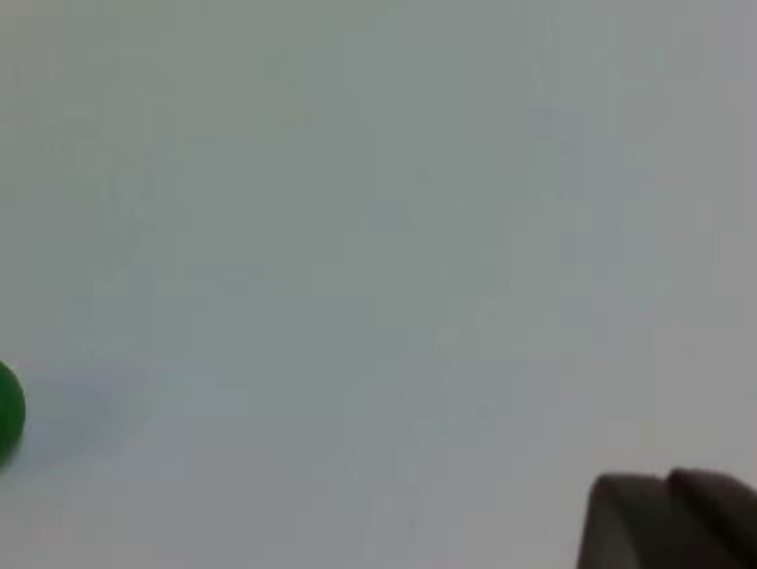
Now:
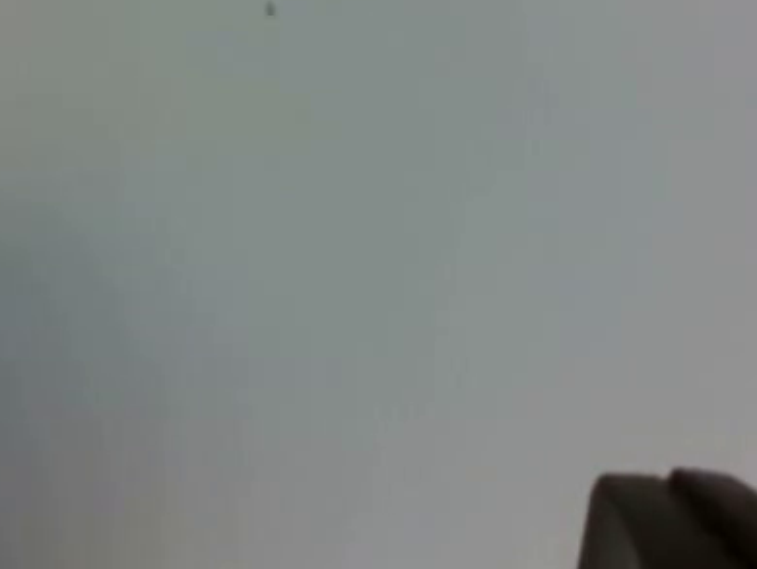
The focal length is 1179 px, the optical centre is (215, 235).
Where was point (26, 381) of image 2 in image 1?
[55, 145]
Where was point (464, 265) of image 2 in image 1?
[425, 52]
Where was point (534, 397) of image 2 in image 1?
[493, 130]
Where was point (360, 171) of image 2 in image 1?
[331, 1]
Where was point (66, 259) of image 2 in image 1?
[86, 68]
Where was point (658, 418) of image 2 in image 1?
[603, 137]
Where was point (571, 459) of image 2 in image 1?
[529, 167]
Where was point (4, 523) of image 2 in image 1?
[41, 235]
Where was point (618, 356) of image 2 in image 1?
[563, 100]
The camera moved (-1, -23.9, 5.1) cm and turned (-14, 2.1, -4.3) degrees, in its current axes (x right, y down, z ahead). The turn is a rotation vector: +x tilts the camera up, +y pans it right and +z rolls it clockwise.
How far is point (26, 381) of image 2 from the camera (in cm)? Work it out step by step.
Same point in image 1: (55, 145)
Lens distortion: small
Corrected for the turn = (55, 145) rotated by (14, -2.1, 4.3) degrees = (20, -172)
Shift in y = -172 − 381 = -553 px
Pixels from centre = -172 − 235 = -407 px
Depth = (focal length × move down − pixels from centre × move ahead) ÷ shift = (1179 × (-23.9) − (-407) × 5.1) ÷ (-553) = (-28178.1 − (-2075.7)) ÷ (-553) = -26102.4 ÷ (-553) = 47.2 cm
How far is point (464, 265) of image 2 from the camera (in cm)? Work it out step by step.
Same point in image 1: (425, 52)
Lens distortion: small
Corrected for the turn = (425, 52) rotated by (14, -2.1, 4.3) degrees = (419, -242)
Shift in y = -242 − 265 = -507 px
Pixels from centre = -242 − 235 = -477 px
Depth = (focal length × move down − pixels from centre × move ahead) ÷ shift = (1179 × (-23.9) − (-477) × 5.1) ÷ (-507) = (-28178.1 − (-2432.7)) ÷ (-507) = -25745.4 ÷ (-507) = 50.8 cm
